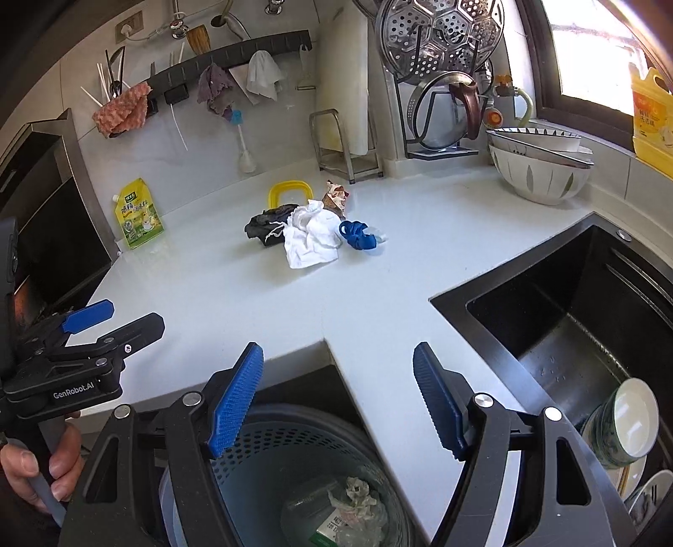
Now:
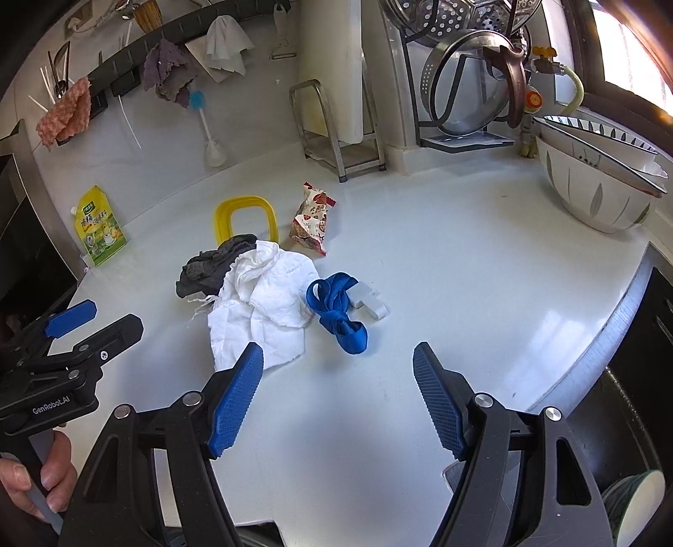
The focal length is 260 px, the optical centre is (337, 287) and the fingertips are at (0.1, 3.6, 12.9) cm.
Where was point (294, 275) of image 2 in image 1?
[330, 221]
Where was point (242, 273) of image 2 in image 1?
[301, 214]
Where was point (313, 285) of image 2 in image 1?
[341, 225]
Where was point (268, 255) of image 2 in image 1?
[316, 206]
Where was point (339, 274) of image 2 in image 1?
[357, 221]
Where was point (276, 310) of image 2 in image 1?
[321, 235]
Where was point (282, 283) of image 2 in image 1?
[323, 222]
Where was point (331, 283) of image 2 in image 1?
[353, 223]
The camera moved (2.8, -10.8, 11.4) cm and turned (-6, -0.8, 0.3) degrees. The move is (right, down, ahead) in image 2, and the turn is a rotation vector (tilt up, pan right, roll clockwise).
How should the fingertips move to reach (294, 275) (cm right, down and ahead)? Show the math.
Same point in image 1: (330, 221)
Lens distortion: small
Corrected for the turn = (330, 221) rotated by (6, 0.8, -0.3) degrees = (333, 191)
Parallax in y = 191 - 275 = -84 px
Pixels from centre = 191 - 287 = -96 px
Depth = (focal length · move down - pixels from centre · move ahead) / parallax = (260 · (-10.8) - (-96) · 11.4) / (-84) = (-2808 - (-1094.4)) / (-84) = -1713.6 / (-84) = 20.4 cm
Right of the camera = (x - centre x) · depth / focal length = (294 - 337) · 20.4 / 260 = -3.4 cm
Down from the camera = (y - centre y) · depth / focal length = (275 - 287) · 20.4 / 260 = -0.9 cm
From the fingertips = (right, down, depth) - fingertips = (-3.4, -0.9, 20.4) - (0.1, 3.6, 12.9) = (-3.5, -4.5, 7.5) cm
Between the fingers? no
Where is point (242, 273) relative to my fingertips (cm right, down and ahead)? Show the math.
Same point in image 1: (301, 214)
Lens distortion: small
Corrected for the turn = (301, 214) rotated by (6, 0.8, -0.3) degrees = (303, 184)
Parallax in y = 184 - 273 = -89 px
Pixels from centre = 184 - 287 = -103 px
Depth = (focal length · move down - pixels from centre · move ahead) / parallax = (260 · (-10.8) - (-103) · 11.4) / (-89) = (-2808 - (-1174.2)) / (-89) = -1633.8 / (-89) = 18.4 cm
Right of the camera ≈ -7.1 cm
Down from the camera ≈ -1.0 cm
From the fingertips = (right, down, depth) - fingertips = (-7.1, -1.0, 18.4) - (0.1, 3.6, 12.9) = (-7.2, -4.6, 5.5) cm
Between the fingers? no
